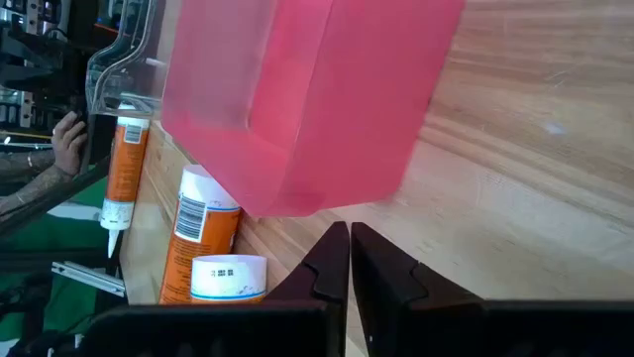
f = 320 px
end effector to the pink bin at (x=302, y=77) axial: 135 mm.
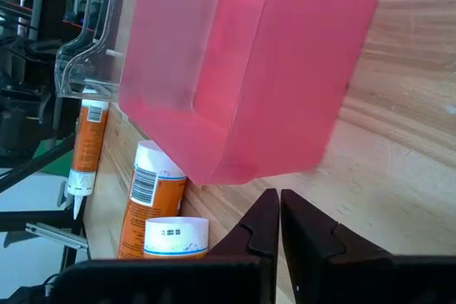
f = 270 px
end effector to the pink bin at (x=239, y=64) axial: 135 mm.
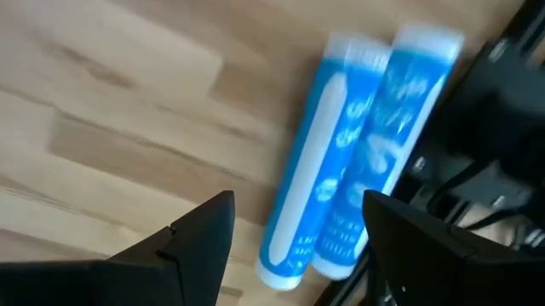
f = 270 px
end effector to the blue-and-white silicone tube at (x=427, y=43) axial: 107 mm.
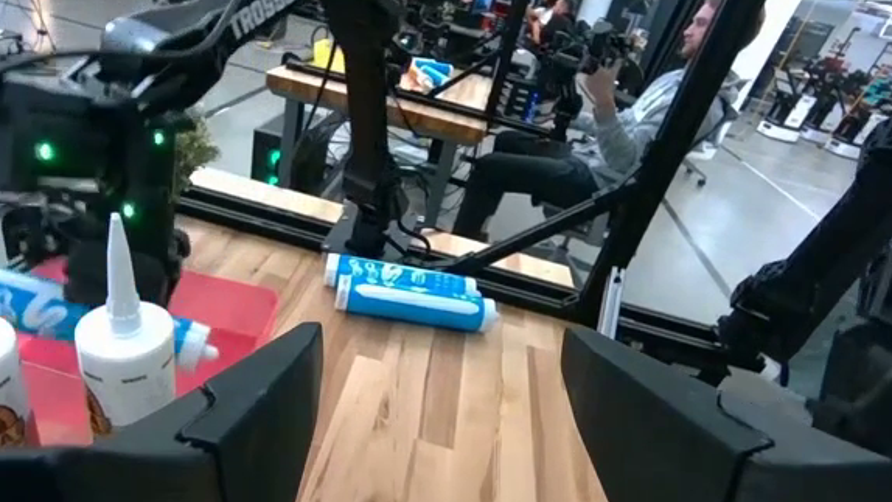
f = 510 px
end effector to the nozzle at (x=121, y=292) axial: 143 mm.
